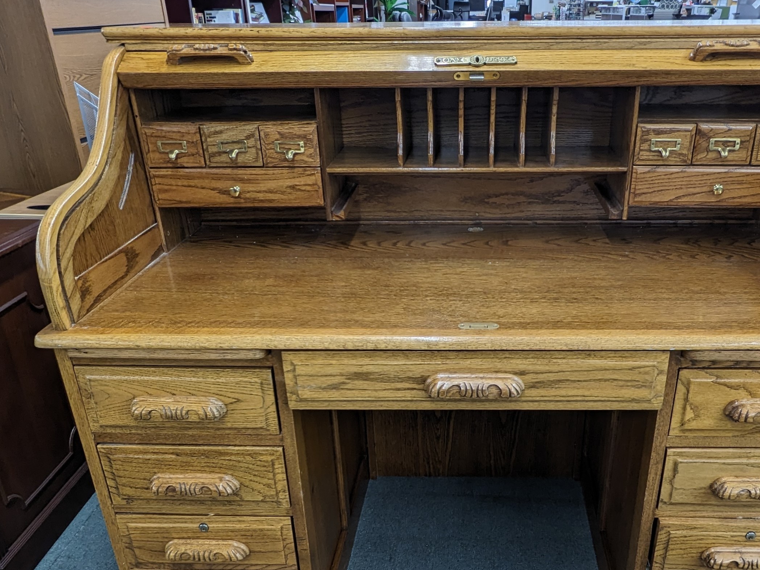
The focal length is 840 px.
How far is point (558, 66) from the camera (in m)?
1.54
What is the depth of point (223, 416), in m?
1.48
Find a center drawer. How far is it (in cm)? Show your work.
Location: (474, 380)
Endpoints: (288, 380), (664, 380)
Span in the image = 664 - 288 = 376 px
Physical span: about 63.8 cm
Distance = focal length * physical span / span in the image = 840 * 63.8 / 376 = 142.5 cm
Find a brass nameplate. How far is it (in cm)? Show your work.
Location: (473, 60)
Endpoints: (435, 61), (517, 60)
Span in the image = sqrt((517 - 435)^2 + (61 - 60)^2) = 82 px
Physical span: about 15.0 cm
Distance = focal length * physical span / span in the image = 840 * 15.0 / 82 = 153.7 cm
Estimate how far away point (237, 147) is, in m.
1.63
